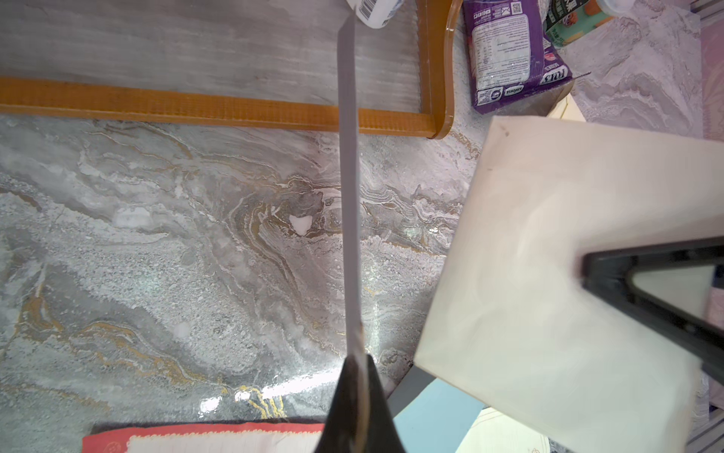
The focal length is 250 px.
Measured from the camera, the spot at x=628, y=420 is ten centimetres away.
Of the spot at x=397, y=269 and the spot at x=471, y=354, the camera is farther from the spot at x=397, y=269.
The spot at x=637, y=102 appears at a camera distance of forty centimetres.
